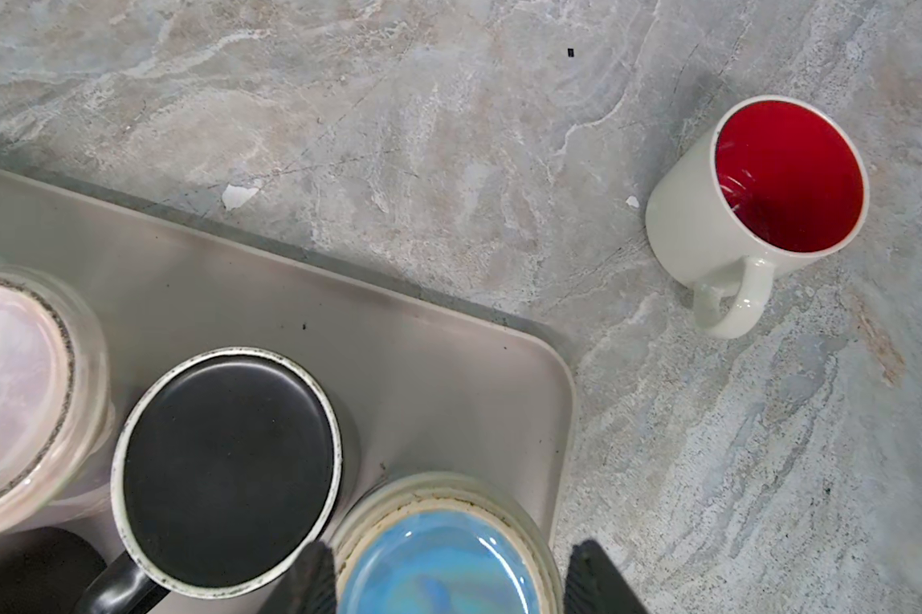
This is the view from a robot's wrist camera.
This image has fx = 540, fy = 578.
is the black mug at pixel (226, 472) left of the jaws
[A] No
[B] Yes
B
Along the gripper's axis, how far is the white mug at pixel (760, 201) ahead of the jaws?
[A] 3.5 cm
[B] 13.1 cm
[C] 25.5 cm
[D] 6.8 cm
C
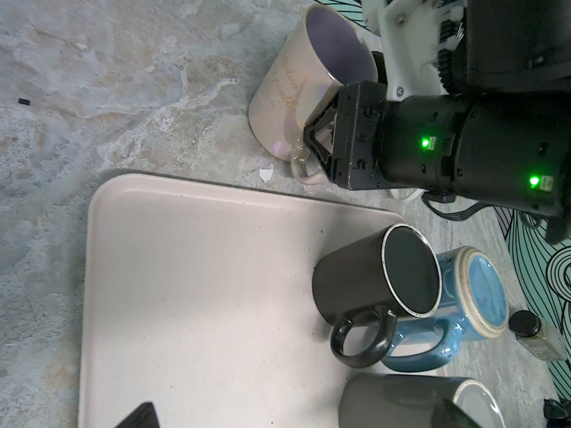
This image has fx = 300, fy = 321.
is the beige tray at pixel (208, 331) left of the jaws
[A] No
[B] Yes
B
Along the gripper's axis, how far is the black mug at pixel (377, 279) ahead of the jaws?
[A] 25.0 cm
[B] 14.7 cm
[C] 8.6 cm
B
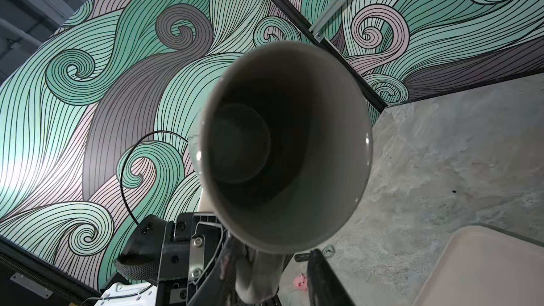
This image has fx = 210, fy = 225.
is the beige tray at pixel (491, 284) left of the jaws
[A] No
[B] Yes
A
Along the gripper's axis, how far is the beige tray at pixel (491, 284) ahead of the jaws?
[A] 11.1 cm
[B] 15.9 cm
A
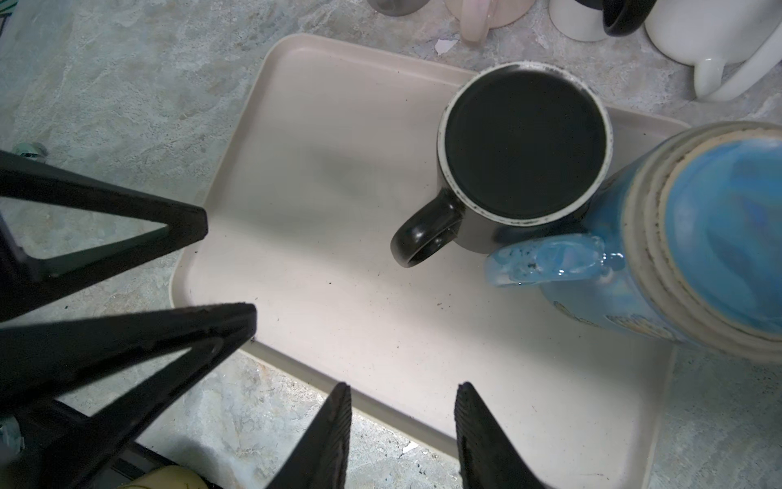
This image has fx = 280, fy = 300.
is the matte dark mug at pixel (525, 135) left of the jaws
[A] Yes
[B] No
B
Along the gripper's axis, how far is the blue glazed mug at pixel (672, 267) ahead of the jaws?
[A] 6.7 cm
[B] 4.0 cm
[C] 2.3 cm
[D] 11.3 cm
C
